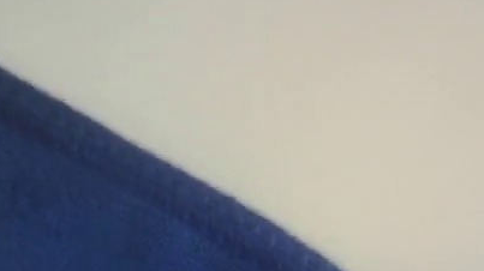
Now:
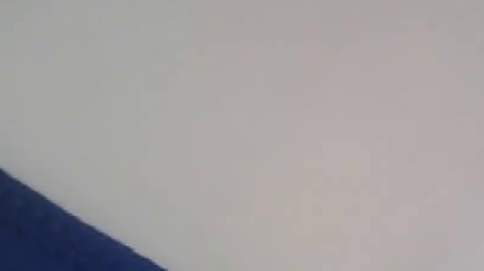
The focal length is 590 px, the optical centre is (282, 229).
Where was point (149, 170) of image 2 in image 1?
[227, 102]
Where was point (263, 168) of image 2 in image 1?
[335, 95]
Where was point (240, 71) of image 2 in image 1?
[309, 1]
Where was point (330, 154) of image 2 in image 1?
[400, 77]
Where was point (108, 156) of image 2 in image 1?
[189, 90]
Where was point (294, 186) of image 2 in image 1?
[366, 111]
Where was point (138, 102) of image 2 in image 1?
[214, 37]
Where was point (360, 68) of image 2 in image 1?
out of view
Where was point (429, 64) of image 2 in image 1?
out of view
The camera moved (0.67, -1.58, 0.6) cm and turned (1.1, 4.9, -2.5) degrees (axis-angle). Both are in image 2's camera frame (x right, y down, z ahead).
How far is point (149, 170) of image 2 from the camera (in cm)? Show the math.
Same point in image 1: (227, 102)
Lens distortion: small
Without the rotation = (227, 102) rotated by (-1.1, -4.9, 2.5) degrees = (181, 109)
Disparity in y = 109 - 170 = -61 px
Pixels from centre = 109 - 229 = -120 px
Depth = (focal length · move down - pixels from centre · move ahead) / disparity = (590 · (-1.58) - (-120) · 0.6) / (-61) = (-932.2 - (-72)) / (-61) = -860.2 / (-61) = 14.1 cm
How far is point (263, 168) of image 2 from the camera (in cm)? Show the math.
Same point in image 1: (335, 95)
Lens distortion: small
Without the rotation = (335, 95) rotated by (-1.1, -4.9, 2.5) degrees = (290, 109)
Disparity in y = 109 - 168 = -59 px
Pixels from centre = 109 - 229 = -120 px
Depth = (focal length · move down - pixels from centre · move ahead) / disparity = (590 · (-1.58) - (-120) · 0.6) / (-59) = (-932.2 - (-72)) / (-59) = -860.2 / (-59) = 14.6 cm
